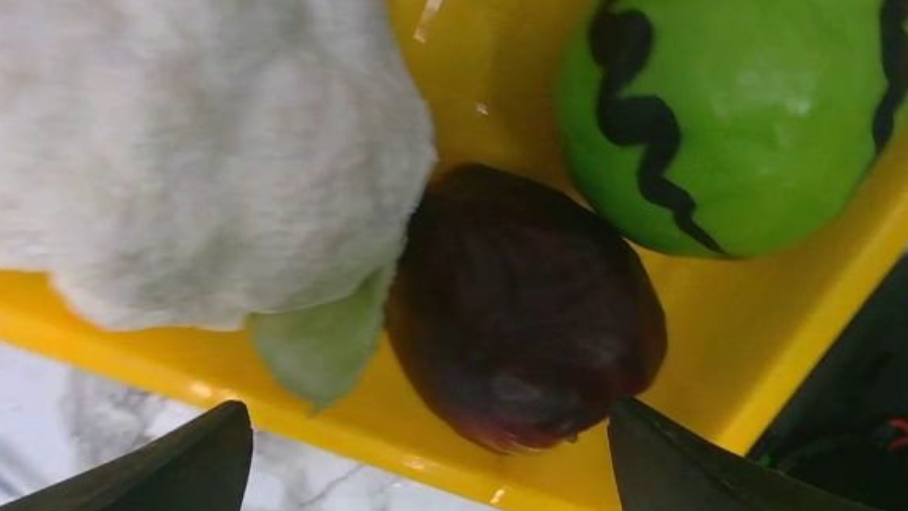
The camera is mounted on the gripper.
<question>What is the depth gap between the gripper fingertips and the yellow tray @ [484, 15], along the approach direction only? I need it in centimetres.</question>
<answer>10.7 centimetres</answer>
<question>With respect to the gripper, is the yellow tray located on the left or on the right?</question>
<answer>right</answer>
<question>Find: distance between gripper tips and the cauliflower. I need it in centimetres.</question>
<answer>7.9 centimetres</answer>
